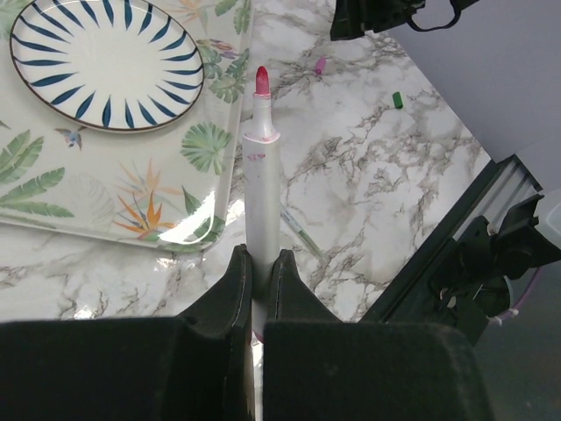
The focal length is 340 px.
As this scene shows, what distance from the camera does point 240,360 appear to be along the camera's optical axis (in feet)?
0.206

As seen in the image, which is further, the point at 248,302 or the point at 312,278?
the point at 312,278

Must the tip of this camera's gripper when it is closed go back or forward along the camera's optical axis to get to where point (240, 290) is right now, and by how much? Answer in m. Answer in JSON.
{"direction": "back", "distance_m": 0.052}

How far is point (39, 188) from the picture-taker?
33.9 centimetres

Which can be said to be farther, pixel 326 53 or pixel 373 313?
pixel 326 53

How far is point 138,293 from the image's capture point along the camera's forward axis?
0.347 meters

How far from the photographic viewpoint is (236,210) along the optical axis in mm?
423

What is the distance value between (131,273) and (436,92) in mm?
648

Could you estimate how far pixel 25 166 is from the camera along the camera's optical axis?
0.341 m

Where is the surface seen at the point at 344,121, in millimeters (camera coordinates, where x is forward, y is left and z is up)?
(550, -98, 150)

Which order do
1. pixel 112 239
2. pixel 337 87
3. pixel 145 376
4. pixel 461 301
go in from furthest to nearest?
pixel 337 87 → pixel 461 301 → pixel 112 239 → pixel 145 376

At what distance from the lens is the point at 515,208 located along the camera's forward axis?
1.541 feet

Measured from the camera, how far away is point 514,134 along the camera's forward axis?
0.680 m

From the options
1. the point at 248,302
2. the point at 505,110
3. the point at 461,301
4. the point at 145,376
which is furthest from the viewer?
the point at 505,110

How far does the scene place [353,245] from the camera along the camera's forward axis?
1.562 ft

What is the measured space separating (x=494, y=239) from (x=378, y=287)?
0.179 m

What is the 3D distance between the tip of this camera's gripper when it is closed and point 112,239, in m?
0.250

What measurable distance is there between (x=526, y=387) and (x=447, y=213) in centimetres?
28.4

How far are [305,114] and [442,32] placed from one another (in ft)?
1.247

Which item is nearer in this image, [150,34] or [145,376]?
[145,376]

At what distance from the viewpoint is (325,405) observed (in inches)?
1.18

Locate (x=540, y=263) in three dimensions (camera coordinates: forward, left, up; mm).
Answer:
(431, -327, -62)

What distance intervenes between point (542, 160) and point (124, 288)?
0.774 metres

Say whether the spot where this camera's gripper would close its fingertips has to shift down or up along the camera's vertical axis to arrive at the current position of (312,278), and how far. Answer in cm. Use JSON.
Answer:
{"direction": "down", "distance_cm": 6.1}

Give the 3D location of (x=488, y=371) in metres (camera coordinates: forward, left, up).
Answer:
(0.494, -0.300, -0.228)

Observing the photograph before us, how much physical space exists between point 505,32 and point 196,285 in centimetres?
67.4

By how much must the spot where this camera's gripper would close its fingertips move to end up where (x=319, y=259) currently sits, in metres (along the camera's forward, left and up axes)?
(0.297, -0.054, -0.039)
